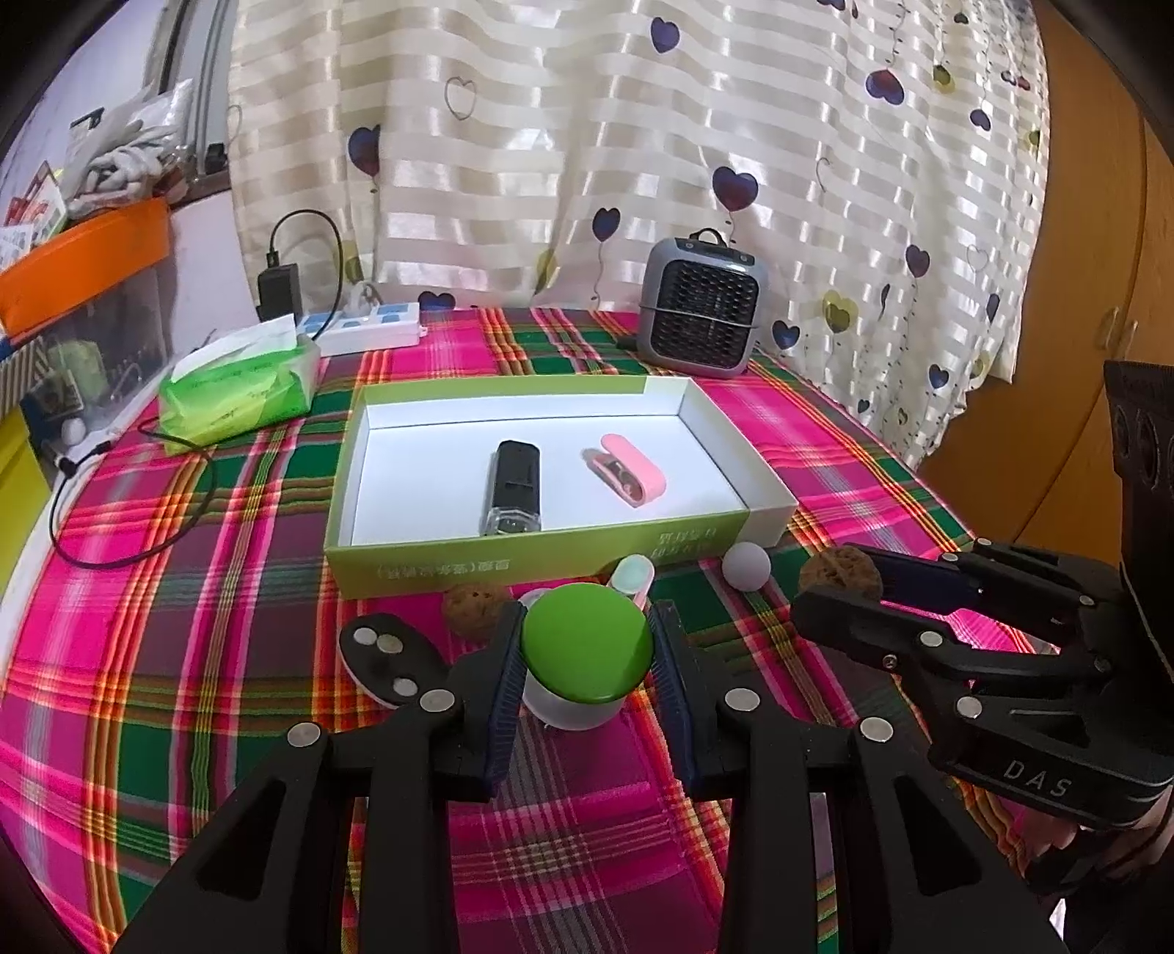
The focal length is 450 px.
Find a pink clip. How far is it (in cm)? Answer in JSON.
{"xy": [625, 468], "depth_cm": 25.8}
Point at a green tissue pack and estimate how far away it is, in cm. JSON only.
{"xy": [254, 379], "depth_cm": 26.4}
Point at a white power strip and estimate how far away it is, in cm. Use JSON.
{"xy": [393, 326], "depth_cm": 39.2}
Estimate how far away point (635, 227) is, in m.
0.49
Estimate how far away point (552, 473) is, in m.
0.28
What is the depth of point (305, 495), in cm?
23.4
